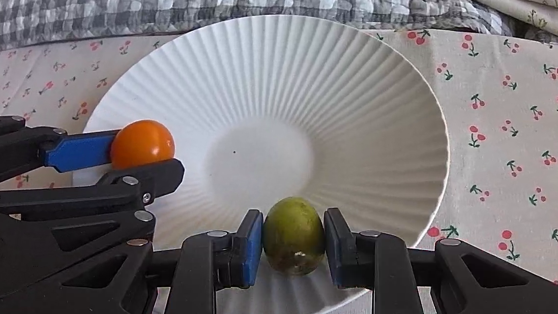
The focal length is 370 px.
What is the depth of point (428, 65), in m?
0.264
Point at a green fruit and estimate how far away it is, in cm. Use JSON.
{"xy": [293, 237], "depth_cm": 12.3}
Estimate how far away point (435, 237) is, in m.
0.192
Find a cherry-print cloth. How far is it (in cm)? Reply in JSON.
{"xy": [541, 134], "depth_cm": 22.3}
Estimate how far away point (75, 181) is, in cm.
18.0
